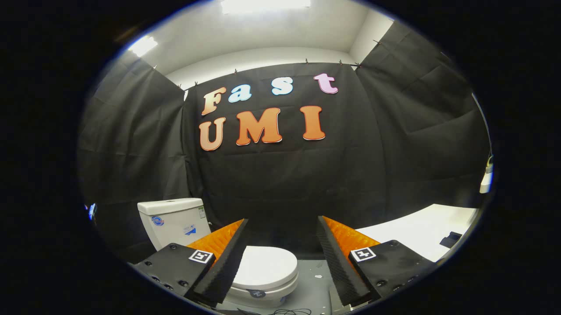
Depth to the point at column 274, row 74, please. 1216mm.
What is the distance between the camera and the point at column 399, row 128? 925mm.
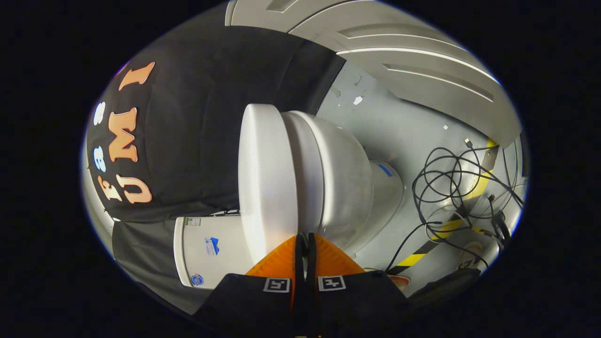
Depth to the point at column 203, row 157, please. 788mm.
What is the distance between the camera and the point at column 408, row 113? 306mm.
